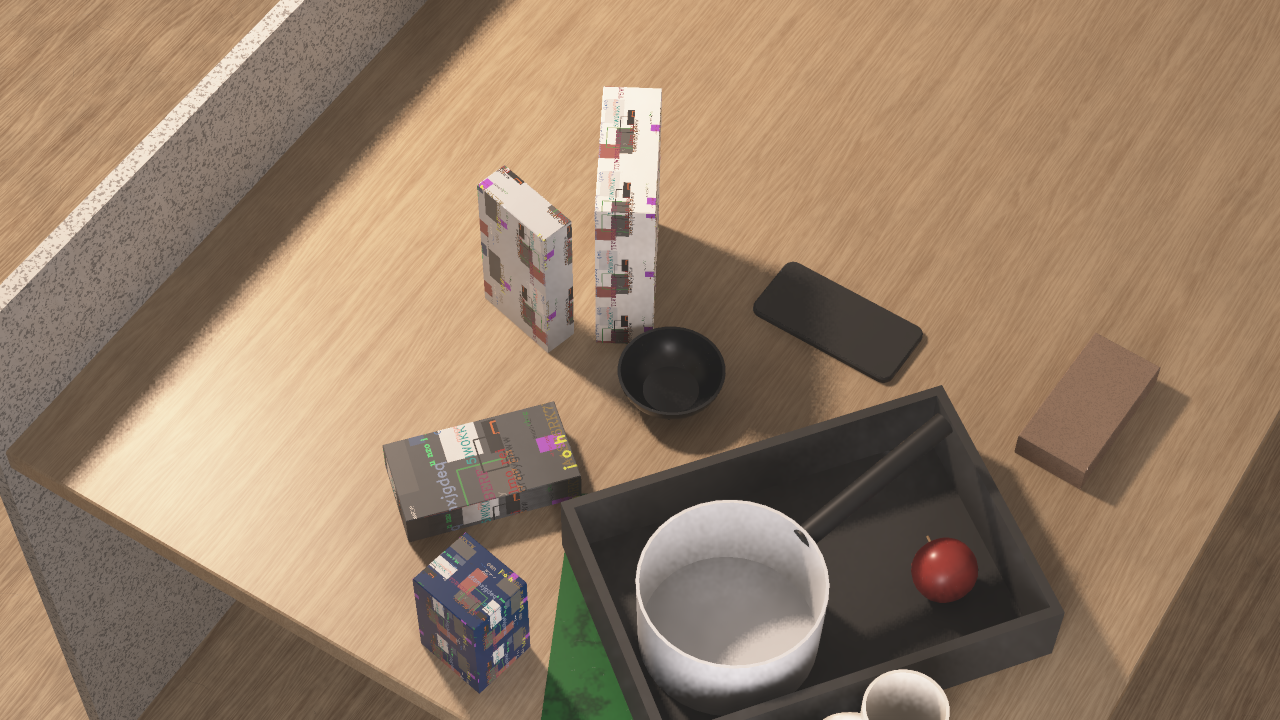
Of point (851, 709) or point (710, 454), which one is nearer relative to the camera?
point (851, 709)

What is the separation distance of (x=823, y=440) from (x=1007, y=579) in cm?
21.2

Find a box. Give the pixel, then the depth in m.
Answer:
[526,258], 2.237 m

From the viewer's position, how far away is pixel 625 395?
230.4cm

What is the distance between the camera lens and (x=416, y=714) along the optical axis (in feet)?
9.172

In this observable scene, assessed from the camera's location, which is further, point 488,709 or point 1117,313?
point 1117,313

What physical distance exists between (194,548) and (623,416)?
42.6cm

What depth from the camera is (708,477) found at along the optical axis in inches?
85.99

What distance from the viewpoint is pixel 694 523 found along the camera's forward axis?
83.99 inches

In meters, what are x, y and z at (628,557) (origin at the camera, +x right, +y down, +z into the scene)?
(-0.011, 0.183, 2.194)

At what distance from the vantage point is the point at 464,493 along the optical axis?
2.192 metres

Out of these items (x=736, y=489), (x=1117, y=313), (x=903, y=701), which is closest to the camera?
(x=903, y=701)

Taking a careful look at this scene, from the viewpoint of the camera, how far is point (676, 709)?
210.4cm

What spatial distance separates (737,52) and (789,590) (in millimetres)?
675

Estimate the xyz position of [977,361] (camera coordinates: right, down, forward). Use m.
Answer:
(0.333, 0.001, 2.331)

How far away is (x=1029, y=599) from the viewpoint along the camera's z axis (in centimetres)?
213.2

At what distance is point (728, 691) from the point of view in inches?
81.07

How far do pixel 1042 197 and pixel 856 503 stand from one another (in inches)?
19.84
